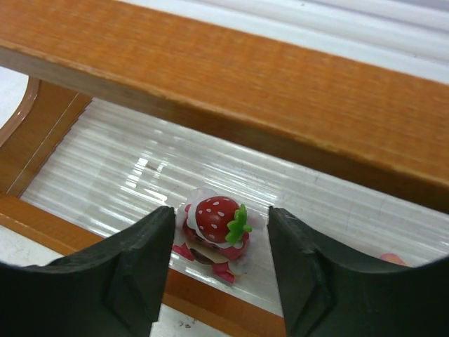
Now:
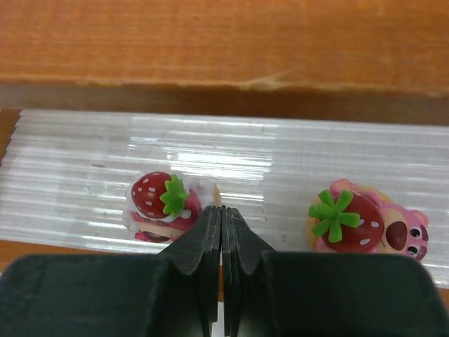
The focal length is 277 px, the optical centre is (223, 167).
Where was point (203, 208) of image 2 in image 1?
[252, 242]
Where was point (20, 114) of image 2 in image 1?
[93, 99]
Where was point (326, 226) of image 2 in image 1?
hidden
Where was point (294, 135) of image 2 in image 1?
[346, 194]
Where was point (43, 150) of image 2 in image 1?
[103, 138]
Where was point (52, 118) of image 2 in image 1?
[120, 111]
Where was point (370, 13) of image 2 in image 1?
out of view
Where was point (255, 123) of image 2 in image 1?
[310, 171]
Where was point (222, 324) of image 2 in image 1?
out of view
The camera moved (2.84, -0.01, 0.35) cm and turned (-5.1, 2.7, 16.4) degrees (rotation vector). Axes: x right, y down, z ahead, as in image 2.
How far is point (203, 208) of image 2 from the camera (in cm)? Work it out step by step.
Same point in image 1: (252, 242)
Lens distortion: small
Corrected for the turn = (252, 242) rotated by (5.1, -2.7, -16.4) degrees = (255, 207)
Shift in x = 255 - 203 = 52 px
Pixels from centre = 255 - 223 = 32 px
Depth = (focal length · move right - pixels from centre · move ahead) / shift = (277 · 2.84 - 32 · 0.35) / 52 = (786.68 - 11.2) / 52 = 775.48 / 52 = 14.9 cm
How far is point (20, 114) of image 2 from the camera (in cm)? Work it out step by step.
Same point in image 1: (93, 99)
Lens distortion: small
Corrected for the turn = (93, 99) rotated by (5.1, -2.7, -16.4) degrees = (56, 114)
Shift in x = 56 - 20 = 36 px
Pixels from centre = 56 - 223 = -167 px
Depth = (focal length · move right - pixels from centre · move ahead) / shift = (277 · 2.84 - (-167) · 0.35) / 36 = (786.68 - (-58.45)) / 36 = 845.13 / 36 = 23.5 cm
